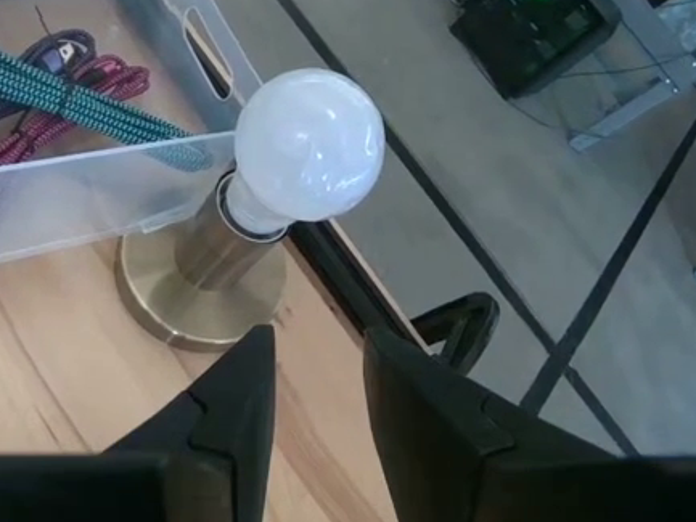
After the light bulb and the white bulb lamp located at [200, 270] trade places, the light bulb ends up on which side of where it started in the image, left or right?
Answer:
left
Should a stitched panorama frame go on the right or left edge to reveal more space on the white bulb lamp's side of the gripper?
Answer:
left
